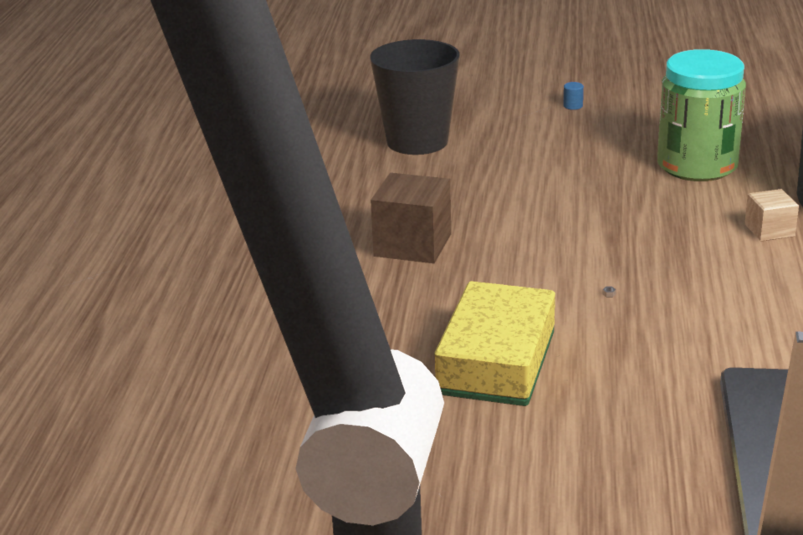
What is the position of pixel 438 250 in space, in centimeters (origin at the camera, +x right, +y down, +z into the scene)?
(3.3, -1.5, 121.6)

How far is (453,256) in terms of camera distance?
3.996 feet

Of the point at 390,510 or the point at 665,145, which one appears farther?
the point at 665,145

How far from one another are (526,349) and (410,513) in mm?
348

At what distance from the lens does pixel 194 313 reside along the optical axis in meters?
1.148

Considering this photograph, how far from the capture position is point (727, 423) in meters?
0.979

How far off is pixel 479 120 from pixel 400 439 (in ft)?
2.865

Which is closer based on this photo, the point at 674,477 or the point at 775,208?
the point at 674,477

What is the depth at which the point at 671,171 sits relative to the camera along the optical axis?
4.374 ft

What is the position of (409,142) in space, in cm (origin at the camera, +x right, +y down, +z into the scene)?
(0.8, -12.7, 139.7)

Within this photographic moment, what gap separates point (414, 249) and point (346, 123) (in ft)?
1.038

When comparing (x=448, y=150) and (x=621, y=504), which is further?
(x=448, y=150)

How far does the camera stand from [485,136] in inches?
56.63

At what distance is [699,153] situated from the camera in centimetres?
130.9

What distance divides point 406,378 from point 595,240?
0.591 metres

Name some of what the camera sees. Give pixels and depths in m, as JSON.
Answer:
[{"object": "sponge", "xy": [495, 343], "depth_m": 1.022}, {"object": "jar", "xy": [701, 114], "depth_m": 1.289}]

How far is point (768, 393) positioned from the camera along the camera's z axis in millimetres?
1000

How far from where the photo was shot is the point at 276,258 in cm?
61.1
